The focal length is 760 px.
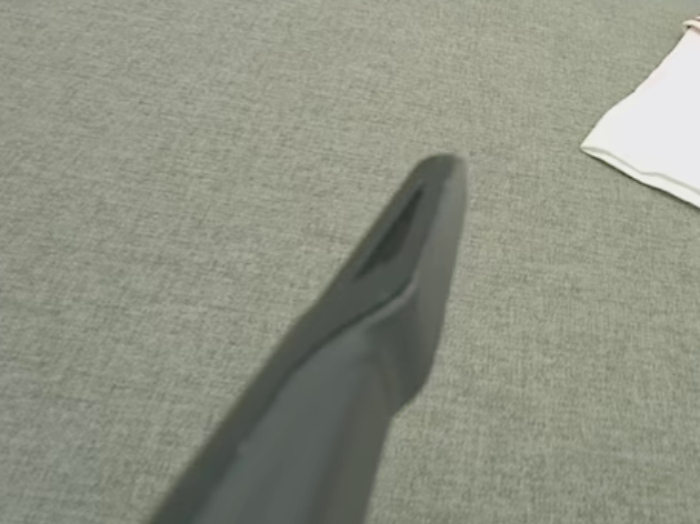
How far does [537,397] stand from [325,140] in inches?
4.34

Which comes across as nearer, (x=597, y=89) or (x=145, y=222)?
(x=145, y=222)

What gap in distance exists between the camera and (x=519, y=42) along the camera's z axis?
306mm

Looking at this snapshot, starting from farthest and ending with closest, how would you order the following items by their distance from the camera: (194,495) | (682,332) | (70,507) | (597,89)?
1. (597,89)
2. (682,332)
3. (70,507)
4. (194,495)

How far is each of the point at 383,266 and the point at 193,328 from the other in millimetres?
129

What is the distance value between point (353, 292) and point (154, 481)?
117mm

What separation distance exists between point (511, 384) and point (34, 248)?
0.127 metres

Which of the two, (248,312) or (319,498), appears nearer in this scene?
(319,498)

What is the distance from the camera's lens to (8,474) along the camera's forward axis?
18.8 cm

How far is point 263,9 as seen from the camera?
30.5cm

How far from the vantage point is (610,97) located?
0.282 meters

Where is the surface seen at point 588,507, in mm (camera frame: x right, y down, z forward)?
(56, 59, 179)

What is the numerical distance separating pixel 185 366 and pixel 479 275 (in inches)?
3.06

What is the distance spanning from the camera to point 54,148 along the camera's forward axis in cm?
24.7

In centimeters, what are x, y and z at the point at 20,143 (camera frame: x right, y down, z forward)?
(-9.2, -3.6, 24.8)

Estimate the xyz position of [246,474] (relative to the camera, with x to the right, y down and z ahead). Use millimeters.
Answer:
(-8, 17, 70)

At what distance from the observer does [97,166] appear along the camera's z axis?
243mm

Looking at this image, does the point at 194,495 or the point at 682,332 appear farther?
the point at 682,332

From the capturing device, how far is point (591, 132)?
26.2 centimetres

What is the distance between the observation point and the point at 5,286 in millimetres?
216

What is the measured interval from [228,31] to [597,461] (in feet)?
0.667

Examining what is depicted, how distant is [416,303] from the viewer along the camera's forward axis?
8.5 cm

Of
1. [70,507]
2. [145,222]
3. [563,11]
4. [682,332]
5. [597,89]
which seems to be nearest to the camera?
[70,507]
